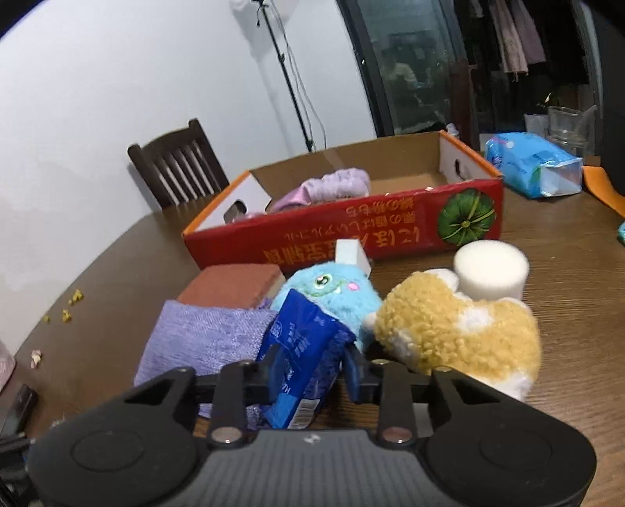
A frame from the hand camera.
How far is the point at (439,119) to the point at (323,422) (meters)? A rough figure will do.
1.98 m
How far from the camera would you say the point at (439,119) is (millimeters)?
1549 mm
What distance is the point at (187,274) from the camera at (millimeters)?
371 mm
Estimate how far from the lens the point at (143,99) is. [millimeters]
745 mm
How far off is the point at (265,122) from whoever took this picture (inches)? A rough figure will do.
61 in
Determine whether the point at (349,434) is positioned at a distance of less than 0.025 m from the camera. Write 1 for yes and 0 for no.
0
